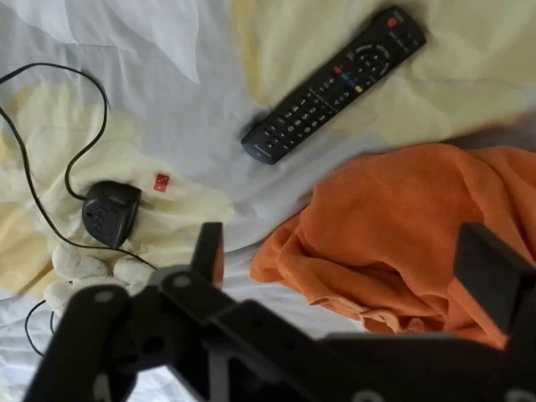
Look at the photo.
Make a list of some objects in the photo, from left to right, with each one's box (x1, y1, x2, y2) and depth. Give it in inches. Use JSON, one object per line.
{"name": "white plush toy", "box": [43, 245, 154, 317], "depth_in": 24.4}
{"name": "black power adapter", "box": [82, 181, 141, 248], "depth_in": 22.0}
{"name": "small red dice", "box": [154, 174, 169, 192], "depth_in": 21.6}
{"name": "black remote control", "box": [241, 6, 426, 165], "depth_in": 15.4}

